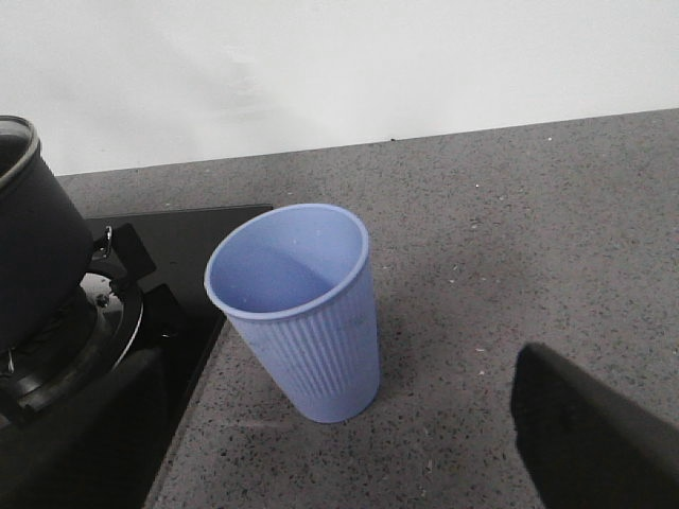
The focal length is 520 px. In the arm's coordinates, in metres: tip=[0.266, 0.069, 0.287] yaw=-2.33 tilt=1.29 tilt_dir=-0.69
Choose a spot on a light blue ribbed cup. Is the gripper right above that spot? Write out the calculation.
Light blue ribbed cup: at (289, 278)
Going straight down, the gripper lands: below the picture
Error right in the picture ≈ -0.055 m
Error up in the picture ≈ 0.153 m
Picture right, in the arm's axes = (cos(yaw), sin(yaw)) = (cos(-2.33), sin(-2.33)) = (-0.688, -0.725)
Picture up, in the arm's axes = (-sin(yaw), cos(yaw)) = (0.725, -0.688)
Move = error right × picture right + error up × picture up = -0.055 × (-0.688, -0.725) + 0.153 × (0.725, -0.688) = (0.149, -0.065) m
New position = tip + move = (0.266, 0.069) + (0.149, -0.065) = (0.415, 0.004) m
Distance to move = √(0.149² + (-0.065)²) = 0.163 m
Lined up (within 0.02 m)? 0.163 ≥ 0.02, so no
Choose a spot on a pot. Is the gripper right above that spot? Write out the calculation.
Pot: at (46, 238)
Going straight down, the gripper lands: below the picture
Error right in the picture ≈ -0.195 m
Error up in the picture ≈ 0.183 m
Picture right, in the arm's axes = (cos(yaw), sin(yaw)) = (cos(-2.33), sin(-2.33)) = (-0.688, -0.725)
Picture up, in the arm's axes = (-sin(yaw), cos(yaw)) = (0.725, -0.688)
Move = error right × picture right + error up × picture up = -0.195 × (-0.688, -0.725) + 0.183 × (0.725, -0.688) = (0.267, 0.015) m
New position = tip + move = (0.266, 0.069) + (0.267, 0.015) = (0.533, 0.084) m
Distance to move = √(0.267² + 0.015²) = 0.267 m
Lined up (within 0.02 m)? 0.267 ≥ 0.02, so no
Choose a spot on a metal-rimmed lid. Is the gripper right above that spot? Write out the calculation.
Metal-rimmed lid: at (19, 143)
Going straight down, the gripper lands: below the picture
Error right in the picture ≈ -0.211 m
Error up in the picture ≈ 0.237 m
Picture right, in the arm's axes = (cos(yaw), sin(yaw)) = (cos(-2.33), sin(-2.33)) = (-0.688, -0.725)
Picture up, in the arm's axes = (-sin(yaw), cos(yaw)) = (0.725, -0.688)
Move = error right × picture right + error up × picture up = -0.211 × (-0.688, -0.725) + 0.237 × (0.725, -0.688) = (0.317, -0.010) m
New position = tip + move = (0.266, 0.069) + (0.317, -0.010) = (0.583, 0.059) m
Distance to move = √(0.317² + (-0.010)²) = 0.317 m
Lined up (within 0.02 m)? 0.317 ≥ 0.02, so no
